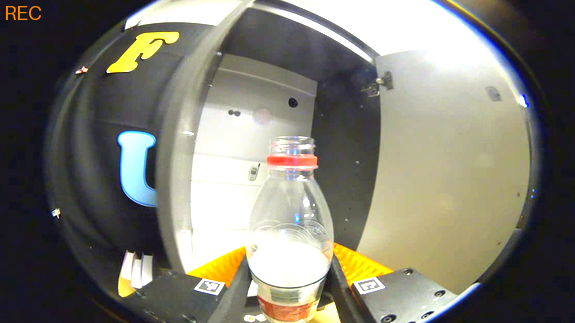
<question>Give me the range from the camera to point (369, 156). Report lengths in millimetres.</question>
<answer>About 335 millimetres</answer>
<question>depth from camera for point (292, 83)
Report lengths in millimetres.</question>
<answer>About 518 millimetres</answer>
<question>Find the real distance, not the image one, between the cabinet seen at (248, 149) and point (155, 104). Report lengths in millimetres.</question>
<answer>About 337 millimetres</answer>
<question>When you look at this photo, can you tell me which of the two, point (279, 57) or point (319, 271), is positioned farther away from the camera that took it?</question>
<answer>Point (279, 57)</answer>
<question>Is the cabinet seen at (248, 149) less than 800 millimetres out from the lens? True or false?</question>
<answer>True</answer>
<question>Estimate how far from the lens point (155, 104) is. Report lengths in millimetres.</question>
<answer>About 343 millimetres</answer>
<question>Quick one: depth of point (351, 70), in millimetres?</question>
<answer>About 395 millimetres</answer>
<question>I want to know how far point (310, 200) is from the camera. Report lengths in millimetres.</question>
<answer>About 92 millimetres</answer>
